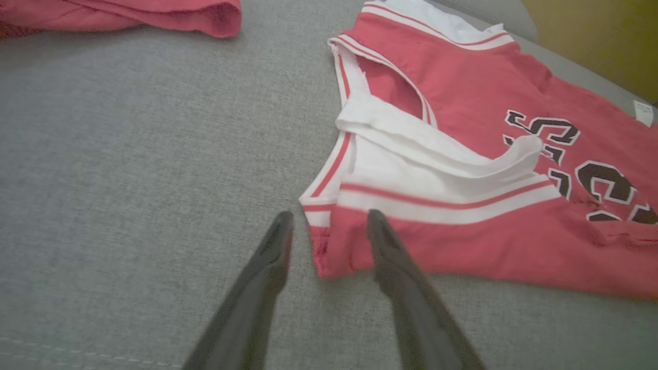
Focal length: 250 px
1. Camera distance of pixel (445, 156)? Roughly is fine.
Somewhere near 6 inches.
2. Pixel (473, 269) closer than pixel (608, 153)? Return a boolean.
true
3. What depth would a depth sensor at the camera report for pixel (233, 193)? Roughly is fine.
Close to 5 inches.
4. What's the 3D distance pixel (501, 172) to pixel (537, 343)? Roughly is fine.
About 4 inches, straight-line.
